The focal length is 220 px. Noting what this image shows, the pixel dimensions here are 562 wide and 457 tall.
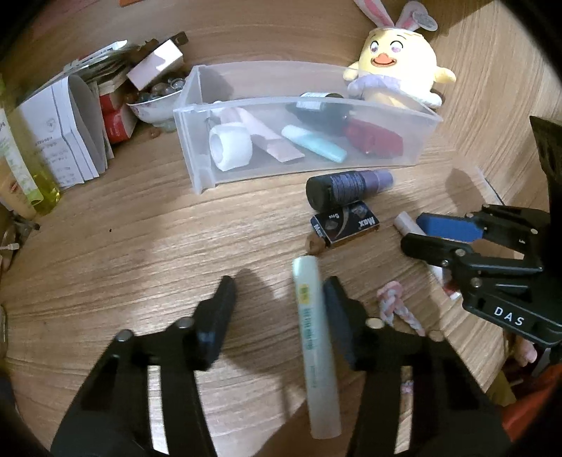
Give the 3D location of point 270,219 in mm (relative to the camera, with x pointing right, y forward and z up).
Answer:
(-8, 161, 6)

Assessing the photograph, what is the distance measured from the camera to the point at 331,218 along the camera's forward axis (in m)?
0.156

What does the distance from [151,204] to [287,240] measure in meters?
0.122

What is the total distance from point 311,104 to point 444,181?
0.209 meters

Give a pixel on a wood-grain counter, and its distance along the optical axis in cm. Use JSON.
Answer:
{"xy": [141, 246], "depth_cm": 13.8}

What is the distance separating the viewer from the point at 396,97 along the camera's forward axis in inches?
8.69

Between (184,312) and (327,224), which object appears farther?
(327,224)

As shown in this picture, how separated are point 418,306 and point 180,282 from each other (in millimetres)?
163

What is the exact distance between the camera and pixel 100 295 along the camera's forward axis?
4.34 inches

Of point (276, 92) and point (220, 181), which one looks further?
point (276, 92)

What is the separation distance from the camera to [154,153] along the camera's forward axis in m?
0.209

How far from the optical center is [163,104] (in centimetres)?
20.3

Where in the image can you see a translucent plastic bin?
(369,165)

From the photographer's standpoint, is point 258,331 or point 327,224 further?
point 327,224

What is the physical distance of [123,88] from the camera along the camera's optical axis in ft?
0.589

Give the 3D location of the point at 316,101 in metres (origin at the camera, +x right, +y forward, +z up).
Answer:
(0.025, 0.132, 0.089)

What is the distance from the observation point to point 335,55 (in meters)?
0.306

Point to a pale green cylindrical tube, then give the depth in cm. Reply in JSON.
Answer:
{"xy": [316, 345], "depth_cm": 9.5}

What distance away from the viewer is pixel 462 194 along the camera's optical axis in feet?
0.673
